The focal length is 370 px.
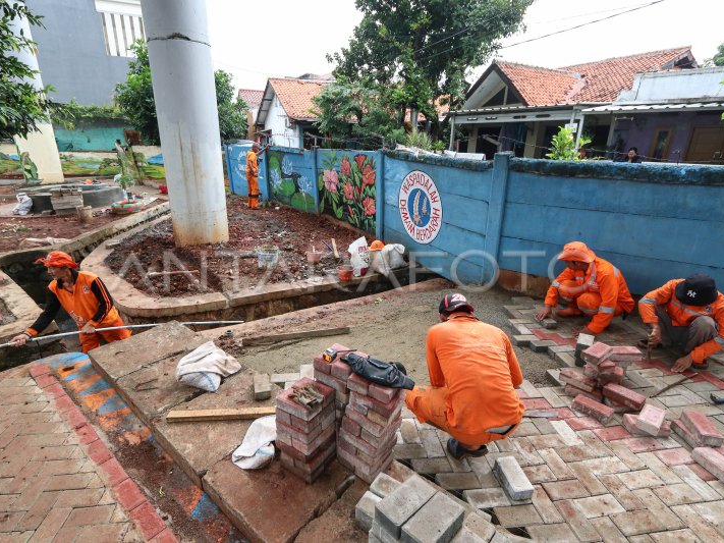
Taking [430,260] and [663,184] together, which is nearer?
[663,184]

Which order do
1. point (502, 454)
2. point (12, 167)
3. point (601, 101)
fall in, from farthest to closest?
1. point (12, 167)
2. point (601, 101)
3. point (502, 454)

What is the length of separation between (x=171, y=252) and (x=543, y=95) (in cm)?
1485

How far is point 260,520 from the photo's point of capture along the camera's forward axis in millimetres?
1962

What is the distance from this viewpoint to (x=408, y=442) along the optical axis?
8.74 feet

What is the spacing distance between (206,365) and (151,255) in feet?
16.5

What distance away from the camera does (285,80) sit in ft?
78.0

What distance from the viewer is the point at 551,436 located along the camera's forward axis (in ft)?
9.17

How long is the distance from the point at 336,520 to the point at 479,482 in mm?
956

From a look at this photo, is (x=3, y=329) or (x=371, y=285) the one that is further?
(x=371, y=285)

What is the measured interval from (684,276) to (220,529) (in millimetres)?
4979

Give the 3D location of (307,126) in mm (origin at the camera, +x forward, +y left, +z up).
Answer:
(21360, 3193, 8309)

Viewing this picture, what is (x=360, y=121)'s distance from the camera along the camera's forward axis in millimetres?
15873

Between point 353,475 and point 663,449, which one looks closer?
point 353,475

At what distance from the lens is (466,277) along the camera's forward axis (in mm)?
5721

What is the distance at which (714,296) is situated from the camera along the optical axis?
134 inches

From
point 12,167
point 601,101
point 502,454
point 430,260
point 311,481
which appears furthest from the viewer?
point 12,167

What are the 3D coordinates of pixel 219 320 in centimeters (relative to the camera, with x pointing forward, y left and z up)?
(527, 204, -70)

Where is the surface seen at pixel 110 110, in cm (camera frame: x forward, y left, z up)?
(2446, 1683, 1074)

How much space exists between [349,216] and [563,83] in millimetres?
13325

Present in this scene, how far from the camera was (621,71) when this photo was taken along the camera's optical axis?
50.2 feet

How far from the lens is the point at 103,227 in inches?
365

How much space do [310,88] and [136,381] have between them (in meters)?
24.9
